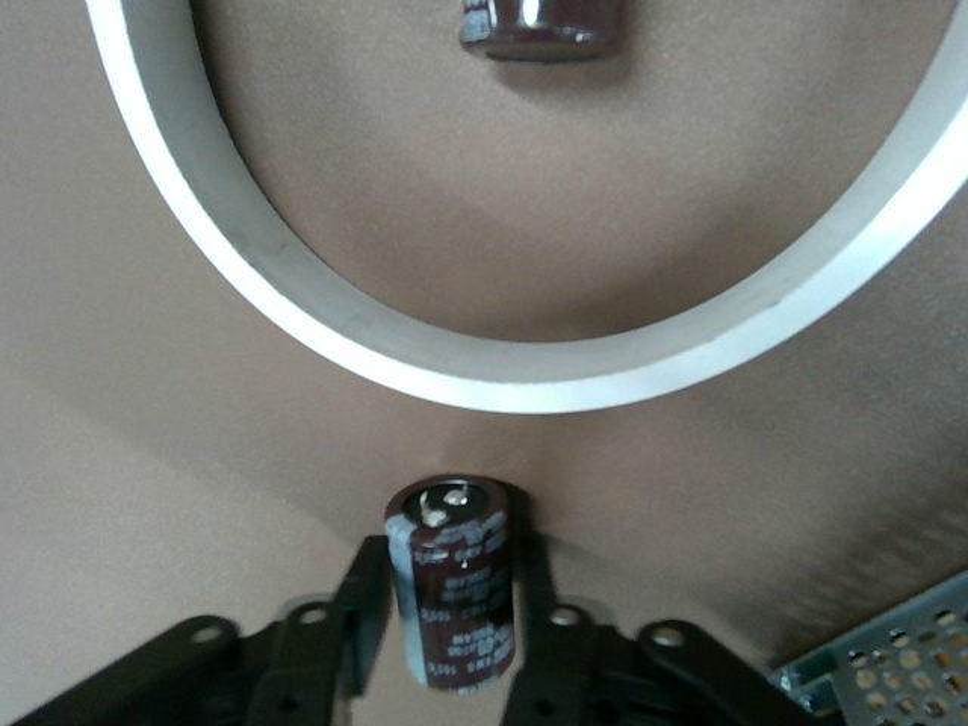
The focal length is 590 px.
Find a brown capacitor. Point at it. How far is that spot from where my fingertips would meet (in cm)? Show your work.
Where the fingertips would meet: pixel (452, 591), depth ≈ 16.4 cm
Brown capacitor: pixel (536, 31), depth ≈ 9.3 cm
Ahead = object depth − fingertip depth = 9.3 − 16.4 = -7.1 cm
Right of the fingertips ≈ 1.8 cm
Down from the fingertips ≈ -11.6 cm
Straight-line distance = √(ahead² + right² + down²) = √((-7.1)² + 1.8² + (-11.6)²) = 13.7 cm
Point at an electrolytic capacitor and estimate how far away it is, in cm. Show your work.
Location: (448, 536)
Edges: (444, 477), (458, 691)
Size in the image = √((458 − 444)² + (691 − 477)²) = 214 px
Physical size ≈ 5.2 cm
Distance = focal length × physical size / size in the image = 590 × 5.2 / 214 = 14.3 cm
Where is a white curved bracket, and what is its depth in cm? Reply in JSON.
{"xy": [145, 38], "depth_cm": 11.4}
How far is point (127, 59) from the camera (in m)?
0.111
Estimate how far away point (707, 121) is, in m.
0.114
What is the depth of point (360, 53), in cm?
12.4
